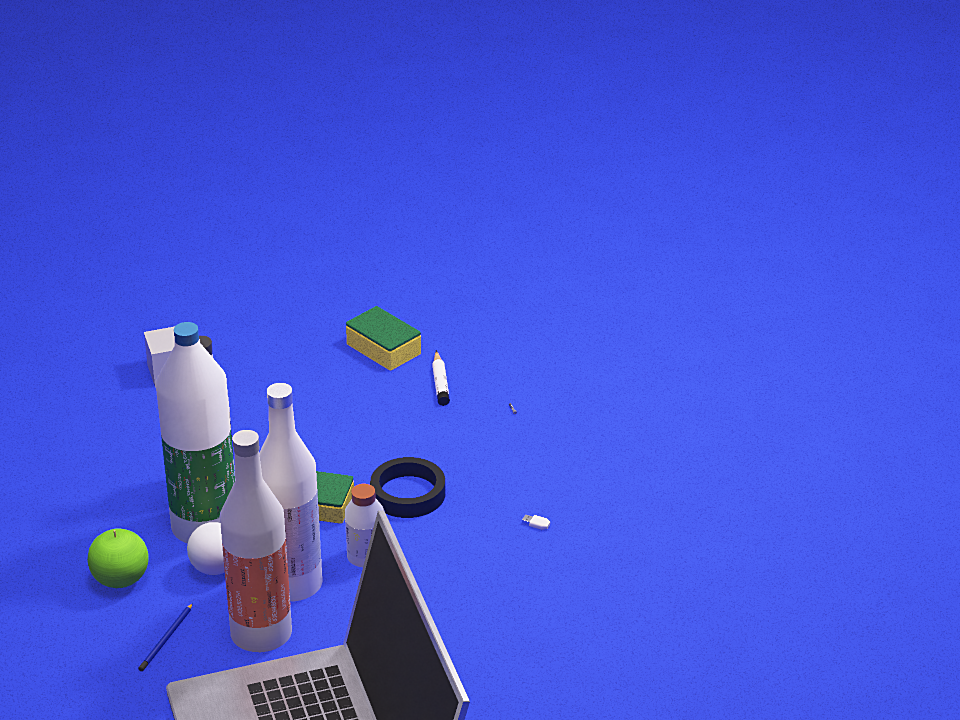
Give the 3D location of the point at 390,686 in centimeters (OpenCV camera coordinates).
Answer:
(-10.3, 37.4, 251.9)

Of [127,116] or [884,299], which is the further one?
[127,116]

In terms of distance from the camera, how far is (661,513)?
9.504ft

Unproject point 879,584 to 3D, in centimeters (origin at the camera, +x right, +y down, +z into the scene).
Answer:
(50.6, 28.4, 278.1)

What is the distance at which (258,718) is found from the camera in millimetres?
2572

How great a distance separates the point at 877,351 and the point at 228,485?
99.3 centimetres

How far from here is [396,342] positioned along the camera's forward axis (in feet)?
10.326

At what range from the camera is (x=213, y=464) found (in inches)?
109.35

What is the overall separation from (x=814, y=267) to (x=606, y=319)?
35.5cm

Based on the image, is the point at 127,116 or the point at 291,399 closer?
the point at 291,399

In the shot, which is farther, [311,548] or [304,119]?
[304,119]

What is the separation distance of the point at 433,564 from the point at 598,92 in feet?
4.207

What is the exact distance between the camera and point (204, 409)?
107.24 inches

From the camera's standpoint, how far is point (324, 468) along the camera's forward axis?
2.976 metres

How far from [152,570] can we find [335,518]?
247mm

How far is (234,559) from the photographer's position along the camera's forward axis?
2.604 meters

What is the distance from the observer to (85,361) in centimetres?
318.1

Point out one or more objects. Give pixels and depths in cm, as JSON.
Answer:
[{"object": "marker", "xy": [440, 380], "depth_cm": 311.1}]
